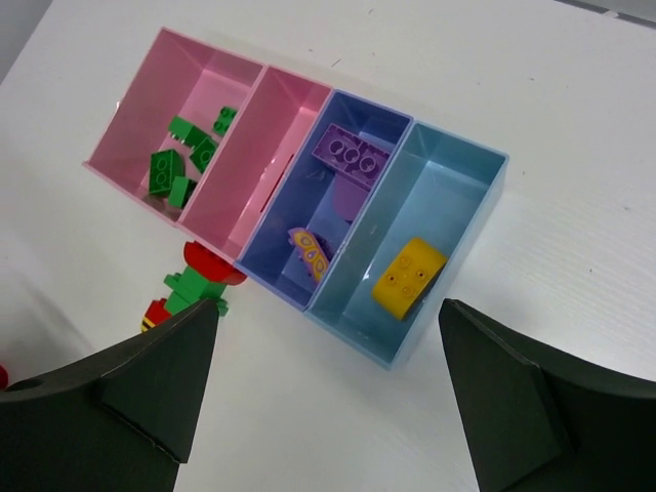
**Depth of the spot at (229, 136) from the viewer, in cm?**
about 35.5cm

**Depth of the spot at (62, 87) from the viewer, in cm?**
about 56.8cm

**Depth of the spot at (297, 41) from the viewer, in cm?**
about 43.9cm

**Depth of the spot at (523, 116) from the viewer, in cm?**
about 34.1cm

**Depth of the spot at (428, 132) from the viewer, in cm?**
about 30.1cm

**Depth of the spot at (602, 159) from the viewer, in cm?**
about 31.4cm

